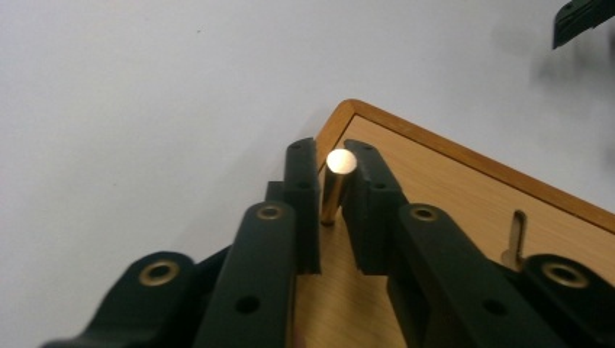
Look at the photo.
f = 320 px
[request] What's the 3D distance pixel (325, 260) to pixel (83, 35)? I need it in centimetres. Roughly is fine. Leave out the unit.
[reply] 19
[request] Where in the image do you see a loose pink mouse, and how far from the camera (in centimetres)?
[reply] loose pink mouse not found
[request] Give the pixel coordinates of a brass peg.
[reply] (334, 187)
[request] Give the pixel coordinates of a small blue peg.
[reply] can't see any small blue peg
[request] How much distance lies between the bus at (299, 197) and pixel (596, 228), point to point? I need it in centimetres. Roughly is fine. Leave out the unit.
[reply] no bus visible
